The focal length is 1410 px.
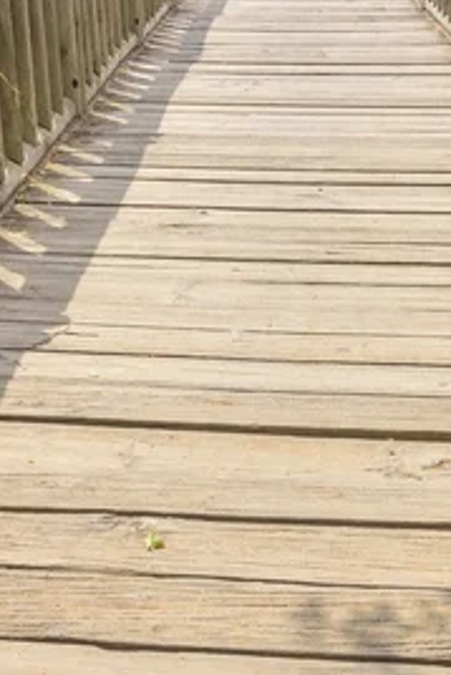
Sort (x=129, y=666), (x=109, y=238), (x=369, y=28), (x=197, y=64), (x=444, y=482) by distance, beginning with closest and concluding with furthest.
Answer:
(x=129, y=666)
(x=444, y=482)
(x=109, y=238)
(x=197, y=64)
(x=369, y=28)

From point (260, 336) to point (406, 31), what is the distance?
631 centimetres

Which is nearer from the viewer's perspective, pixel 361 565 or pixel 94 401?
pixel 361 565

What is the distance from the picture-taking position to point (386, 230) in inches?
189

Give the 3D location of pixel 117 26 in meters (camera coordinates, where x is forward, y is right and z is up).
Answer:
(7.99, -0.61, 1.76)

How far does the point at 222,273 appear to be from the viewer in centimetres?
440

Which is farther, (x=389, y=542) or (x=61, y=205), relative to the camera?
(x=61, y=205)

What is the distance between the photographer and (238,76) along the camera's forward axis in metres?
7.91

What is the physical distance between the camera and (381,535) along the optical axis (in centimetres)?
276

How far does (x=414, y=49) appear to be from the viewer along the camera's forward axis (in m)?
8.81

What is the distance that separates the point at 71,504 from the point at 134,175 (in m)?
2.92

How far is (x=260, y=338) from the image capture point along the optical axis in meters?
3.83

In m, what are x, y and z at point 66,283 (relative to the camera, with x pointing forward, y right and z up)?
(4.34, -0.48, 0.17)

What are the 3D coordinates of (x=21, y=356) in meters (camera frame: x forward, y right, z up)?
(3.74, -0.53, -0.05)

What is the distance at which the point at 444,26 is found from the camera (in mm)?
9232

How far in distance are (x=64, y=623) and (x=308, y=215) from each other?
2732 millimetres

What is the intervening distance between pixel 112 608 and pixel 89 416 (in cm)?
87

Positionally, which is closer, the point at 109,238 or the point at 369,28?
the point at 109,238

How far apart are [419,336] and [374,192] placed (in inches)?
61.8

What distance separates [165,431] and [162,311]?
0.84 metres

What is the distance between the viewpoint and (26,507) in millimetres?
2922

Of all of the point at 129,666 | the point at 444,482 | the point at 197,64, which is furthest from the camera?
the point at 197,64

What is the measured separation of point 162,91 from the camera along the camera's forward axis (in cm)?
750
